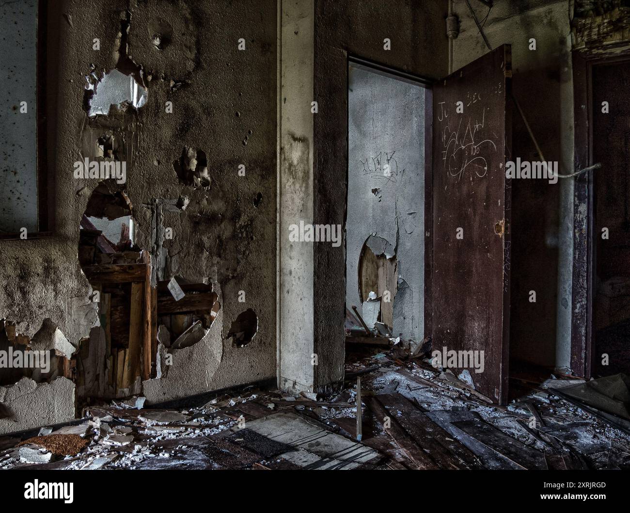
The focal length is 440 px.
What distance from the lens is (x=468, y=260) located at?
11.3 ft

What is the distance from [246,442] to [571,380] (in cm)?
259

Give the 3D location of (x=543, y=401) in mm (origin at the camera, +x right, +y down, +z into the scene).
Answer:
(1592, 1011, 3098)

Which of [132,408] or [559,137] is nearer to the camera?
[132,408]

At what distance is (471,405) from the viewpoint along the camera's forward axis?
3.05 m

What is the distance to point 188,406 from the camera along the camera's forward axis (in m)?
2.93

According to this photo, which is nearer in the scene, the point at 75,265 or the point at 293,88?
the point at 75,265

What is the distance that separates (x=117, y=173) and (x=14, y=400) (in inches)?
53.4

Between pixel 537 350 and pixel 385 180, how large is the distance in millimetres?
2203

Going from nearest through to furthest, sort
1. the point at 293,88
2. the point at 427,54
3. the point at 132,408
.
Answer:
1. the point at 132,408
2. the point at 293,88
3. the point at 427,54

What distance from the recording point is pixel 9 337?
2.37m

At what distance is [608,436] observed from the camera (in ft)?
8.44

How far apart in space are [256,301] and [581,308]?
8.45ft

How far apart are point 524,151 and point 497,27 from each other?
1.14 metres

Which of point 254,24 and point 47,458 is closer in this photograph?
point 47,458

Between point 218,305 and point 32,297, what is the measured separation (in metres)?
1.10

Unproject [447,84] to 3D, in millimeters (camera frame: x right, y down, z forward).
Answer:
(1107, -1435, 3715)

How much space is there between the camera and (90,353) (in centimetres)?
261

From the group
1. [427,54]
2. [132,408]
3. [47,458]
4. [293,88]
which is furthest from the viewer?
[427,54]

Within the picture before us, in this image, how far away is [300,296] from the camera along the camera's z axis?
3230 mm

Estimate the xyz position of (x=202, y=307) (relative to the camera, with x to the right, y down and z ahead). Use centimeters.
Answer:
(-77, 35, 303)

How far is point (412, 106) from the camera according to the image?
14.4ft

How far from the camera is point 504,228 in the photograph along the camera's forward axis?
3014 millimetres
